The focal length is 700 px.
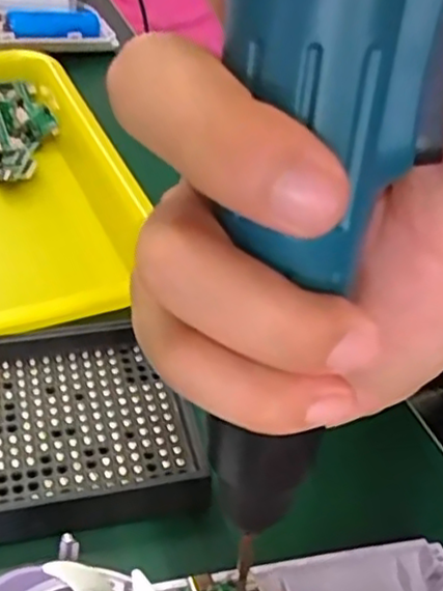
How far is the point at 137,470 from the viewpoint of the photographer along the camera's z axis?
0.902 ft

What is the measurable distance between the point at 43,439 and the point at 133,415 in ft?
0.129

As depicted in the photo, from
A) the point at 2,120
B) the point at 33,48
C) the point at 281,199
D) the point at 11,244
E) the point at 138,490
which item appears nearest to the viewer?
the point at 281,199

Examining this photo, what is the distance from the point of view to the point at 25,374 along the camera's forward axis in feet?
1.000

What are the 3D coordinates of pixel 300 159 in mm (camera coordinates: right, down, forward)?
(13, -23, 124)

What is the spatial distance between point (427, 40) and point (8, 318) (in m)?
0.231

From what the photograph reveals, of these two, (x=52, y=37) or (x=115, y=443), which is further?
(x=52, y=37)

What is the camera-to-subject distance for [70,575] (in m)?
0.203

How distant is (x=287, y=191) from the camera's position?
0.413 ft

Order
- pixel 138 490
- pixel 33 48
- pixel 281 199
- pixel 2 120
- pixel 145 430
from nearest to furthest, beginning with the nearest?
pixel 281 199
pixel 138 490
pixel 145 430
pixel 2 120
pixel 33 48

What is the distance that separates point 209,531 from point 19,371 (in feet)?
0.357

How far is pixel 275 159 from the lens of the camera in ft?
0.405

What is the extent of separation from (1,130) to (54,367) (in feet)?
0.578

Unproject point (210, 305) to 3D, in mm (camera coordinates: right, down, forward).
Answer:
(-2, 2, 140)

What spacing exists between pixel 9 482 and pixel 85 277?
109 millimetres

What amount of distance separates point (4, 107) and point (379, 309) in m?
0.334

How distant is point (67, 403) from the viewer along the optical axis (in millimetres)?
295

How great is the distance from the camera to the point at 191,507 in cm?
27.5

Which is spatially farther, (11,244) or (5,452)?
(11,244)

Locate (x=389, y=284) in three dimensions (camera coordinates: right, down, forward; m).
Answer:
(0.038, -0.002, 0.162)

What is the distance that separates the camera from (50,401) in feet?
0.970

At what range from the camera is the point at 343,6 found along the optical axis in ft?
0.421

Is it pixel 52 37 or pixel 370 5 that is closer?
pixel 370 5
